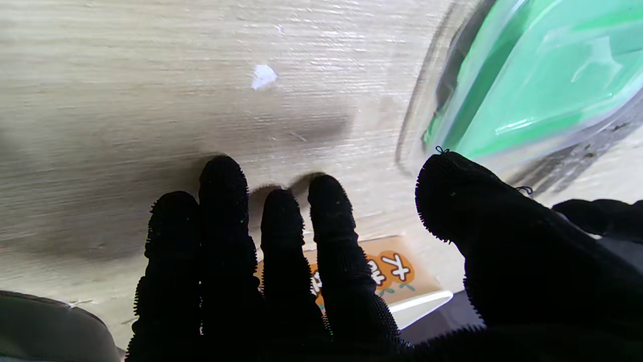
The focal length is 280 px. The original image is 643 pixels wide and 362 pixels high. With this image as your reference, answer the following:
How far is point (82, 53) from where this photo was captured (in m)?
0.07

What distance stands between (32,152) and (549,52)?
208mm

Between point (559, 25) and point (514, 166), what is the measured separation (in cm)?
11.7

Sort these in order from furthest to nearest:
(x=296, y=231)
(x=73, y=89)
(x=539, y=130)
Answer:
(x=539, y=130) > (x=296, y=231) > (x=73, y=89)

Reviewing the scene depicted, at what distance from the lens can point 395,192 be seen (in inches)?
6.95

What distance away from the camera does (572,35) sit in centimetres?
12.2

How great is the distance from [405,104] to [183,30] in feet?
0.29

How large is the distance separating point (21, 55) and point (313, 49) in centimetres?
7.6

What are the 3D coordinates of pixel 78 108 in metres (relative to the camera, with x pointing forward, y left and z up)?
(0.079, 0.068, 0.022)

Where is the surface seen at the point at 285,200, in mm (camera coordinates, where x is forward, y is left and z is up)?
(128, 13, -8)

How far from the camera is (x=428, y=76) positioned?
113 mm

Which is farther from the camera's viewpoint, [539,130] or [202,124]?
[539,130]

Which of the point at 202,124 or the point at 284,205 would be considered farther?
the point at 284,205

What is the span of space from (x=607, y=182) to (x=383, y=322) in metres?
0.41

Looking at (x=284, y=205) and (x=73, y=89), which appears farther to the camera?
(x=284, y=205)

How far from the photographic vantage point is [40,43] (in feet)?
0.21

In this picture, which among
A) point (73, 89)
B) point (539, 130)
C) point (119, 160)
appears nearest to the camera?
point (73, 89)

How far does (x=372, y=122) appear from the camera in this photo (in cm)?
12.3

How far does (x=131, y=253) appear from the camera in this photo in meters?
0.14

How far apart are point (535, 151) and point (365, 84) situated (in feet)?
0.55

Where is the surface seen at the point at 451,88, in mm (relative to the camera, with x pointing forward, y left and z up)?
(123, -62, 42)

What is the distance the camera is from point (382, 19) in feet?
0.29

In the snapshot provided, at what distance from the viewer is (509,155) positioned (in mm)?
189
